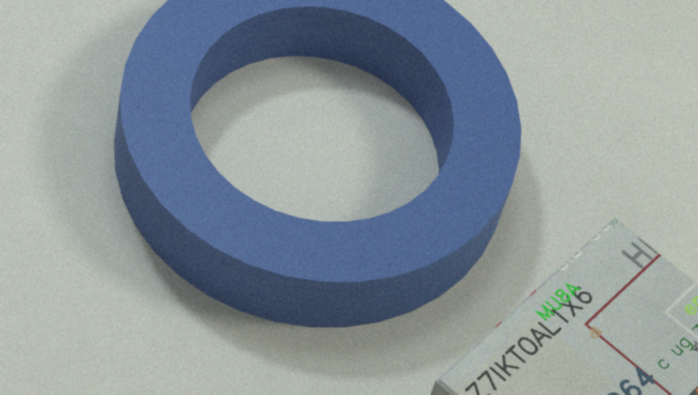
**Between the point at 120,147 and the point at 251,323, how far is it?
A. 11.7 centimeters
B. 6.2 centimeters**
B. 6.2 centimeters

**Quick sanity check: the point at 490,203 more than 30 centimeters out from the camera?
A. Yes
B. No**
A. Yes

**how far away is the point at 475,337 from the camera in this shot
A. 15.2 centimeters
B. 25.1 centimeters
C. 68.4 centimeters
D. 41.4 centimeters**
C. 68.4 centimeters

**Tell me the distance between the camera and the point at 677,262.
A. 26.8 centimeters
B. 71.0 centimeters
C. 115.6 centimeters
D. 43.6 centimeters**
B. 71.0 centimeters

**How far is the point at 251,323 from me, looking through this camera?
A. 132.9 centimeters
B. 67.6 centimeters**
B. 67.6 centimeters

**Estimate the camera's range to the point at 46,312.
A. 43.5 centimeters
B. 66.8 centimeters**
B. 66.8 centimeters

